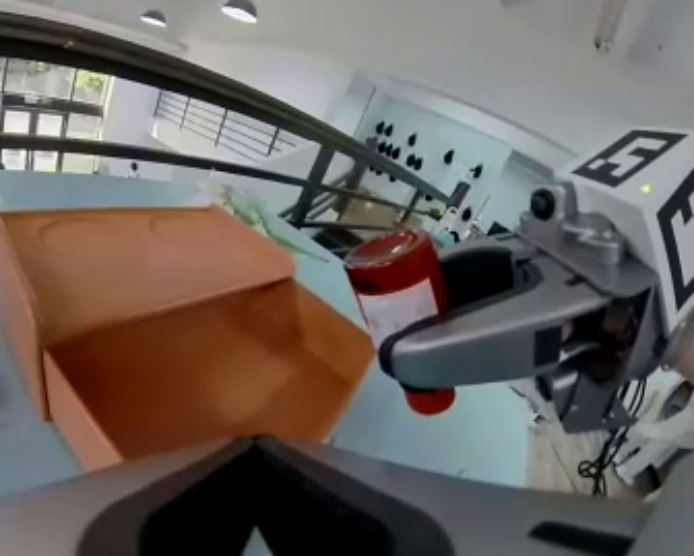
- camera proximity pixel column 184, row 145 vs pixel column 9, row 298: Pixel column 9, row 298
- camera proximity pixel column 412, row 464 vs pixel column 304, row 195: Pixel column 412, row 464
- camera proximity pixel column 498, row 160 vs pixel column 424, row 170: Pixel column 498, row 160
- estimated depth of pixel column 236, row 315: 0.31 m
